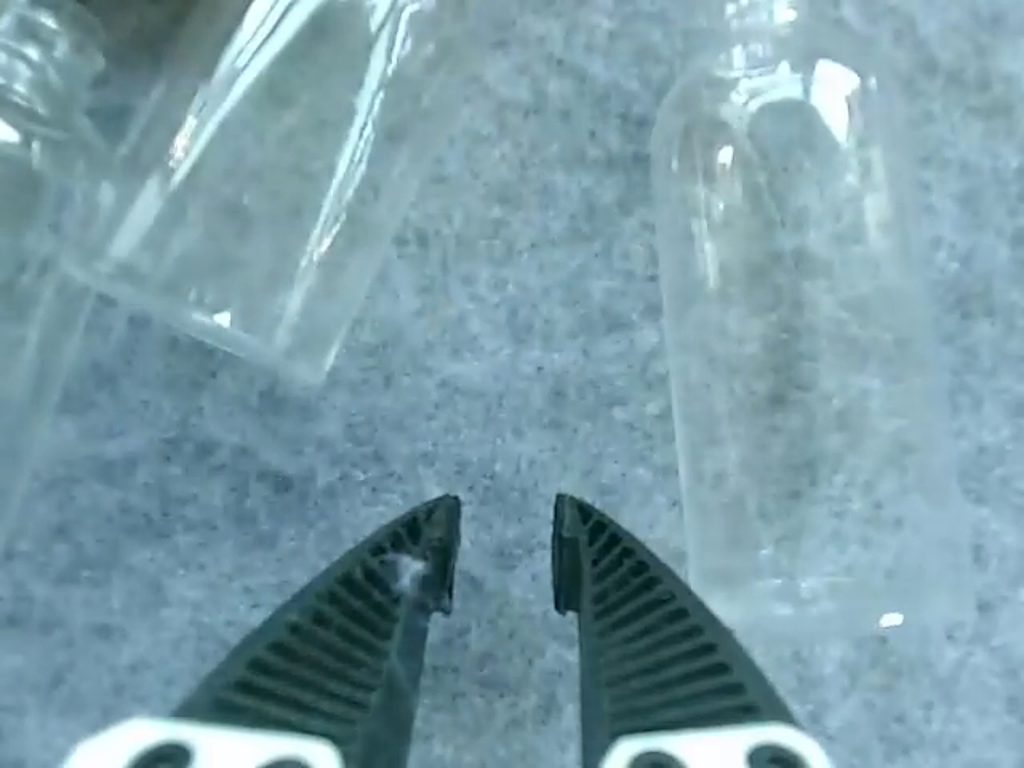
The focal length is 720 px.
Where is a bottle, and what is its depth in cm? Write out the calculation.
Pixel: (823, 511)
Endpoints: (665, 330), (926, 304)
Apparent size = √((926 − 665)² + (330 − 304)²) = 262 px
True size ≈ 5.3 cm
Depth = focal length × true size ÷ apparent size = 720 × 5.3 ÷ 262 = 14.6 cm
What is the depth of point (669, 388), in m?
0.139
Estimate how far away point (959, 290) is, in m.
0.145
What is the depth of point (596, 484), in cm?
13.6
